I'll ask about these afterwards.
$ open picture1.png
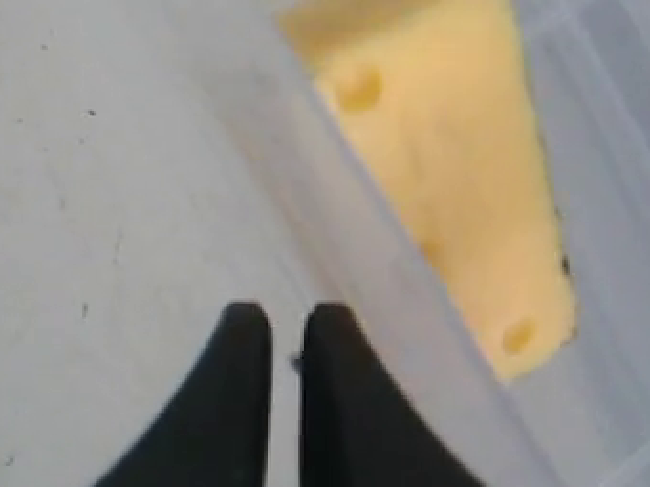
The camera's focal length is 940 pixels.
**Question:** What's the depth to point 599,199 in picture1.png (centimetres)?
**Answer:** Roughly 32.4 cm

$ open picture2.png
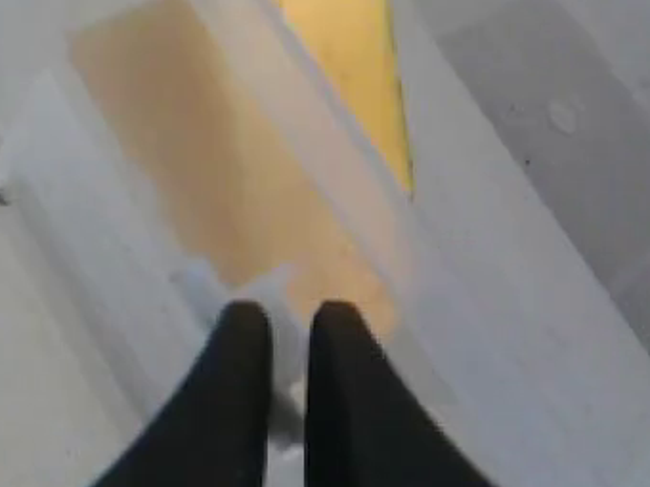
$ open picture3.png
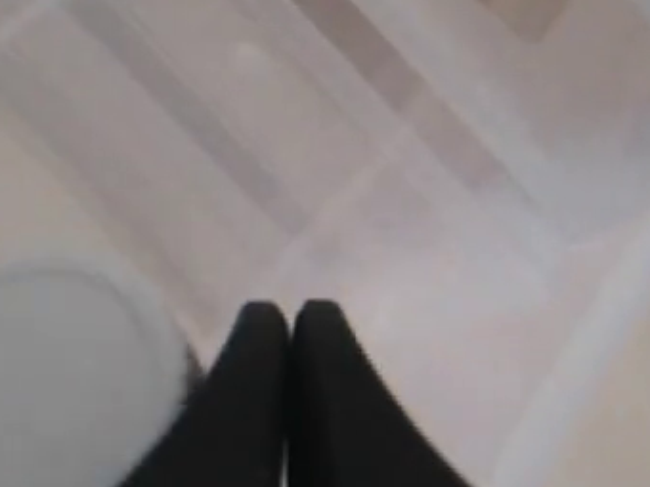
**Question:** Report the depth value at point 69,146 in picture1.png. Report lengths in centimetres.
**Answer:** Roughly 27.4 cm

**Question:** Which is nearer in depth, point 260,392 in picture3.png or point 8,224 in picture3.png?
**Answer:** Point 260,392 in picture3.png

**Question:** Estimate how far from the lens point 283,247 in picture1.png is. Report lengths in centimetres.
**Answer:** Roughly 29.4 cm

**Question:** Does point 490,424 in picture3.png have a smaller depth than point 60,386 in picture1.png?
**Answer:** No

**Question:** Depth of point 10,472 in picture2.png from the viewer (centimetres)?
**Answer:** Roughly 28.3 cm

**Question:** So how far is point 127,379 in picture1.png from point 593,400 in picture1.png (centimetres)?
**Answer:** Roughly 14.8 cm

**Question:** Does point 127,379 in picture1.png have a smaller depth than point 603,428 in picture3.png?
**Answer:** Yes

